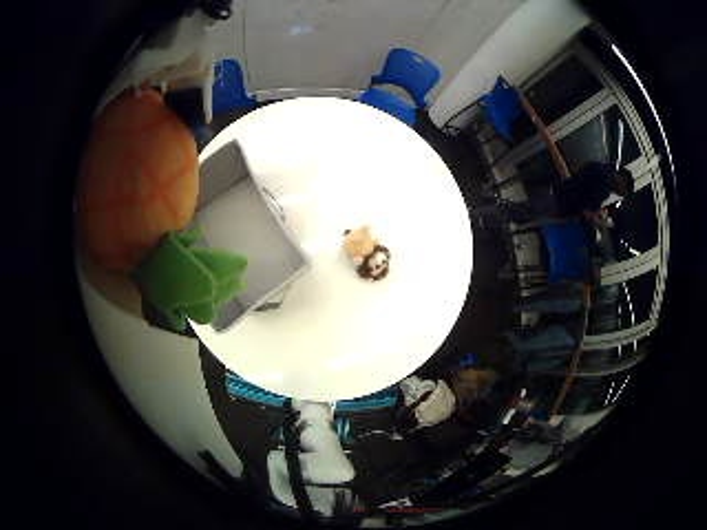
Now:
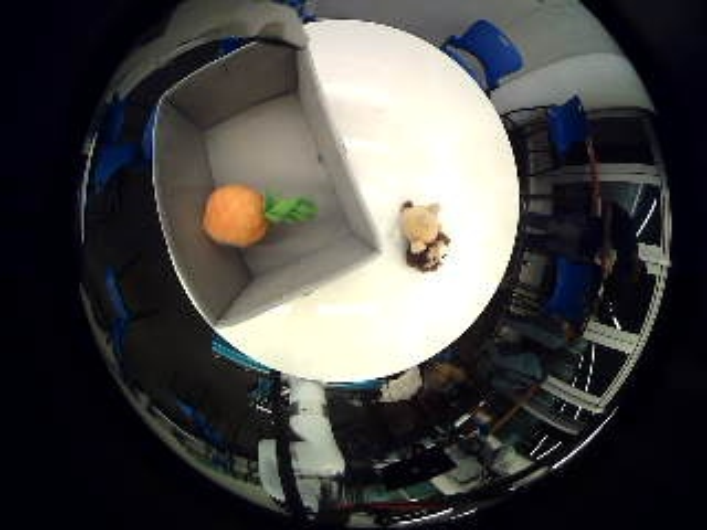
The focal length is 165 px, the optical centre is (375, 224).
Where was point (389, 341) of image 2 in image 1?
[373, 350]
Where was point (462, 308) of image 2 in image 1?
[437, 305]
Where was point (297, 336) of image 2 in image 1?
[289, 358]
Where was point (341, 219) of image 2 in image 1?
[299, 256]
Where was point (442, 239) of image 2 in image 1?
[379, 249]
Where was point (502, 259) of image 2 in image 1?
[463, 251]
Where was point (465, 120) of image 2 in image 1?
[383, 152]
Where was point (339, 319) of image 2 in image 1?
[319, 336]
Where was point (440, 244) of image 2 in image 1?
[377, 253]
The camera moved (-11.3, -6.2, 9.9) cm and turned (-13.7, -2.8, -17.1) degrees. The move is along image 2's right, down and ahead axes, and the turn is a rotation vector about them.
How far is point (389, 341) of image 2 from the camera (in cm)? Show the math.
Match in image 1: (373, 350)
Lens distortion: too large to triangulate
Depth by eye ≈ 37.0 cm
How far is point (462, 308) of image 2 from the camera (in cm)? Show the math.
Match in image 1: (437, 305)
Lens distortion: too large to triangulate
Depth by eye ≈ 44.3 cm
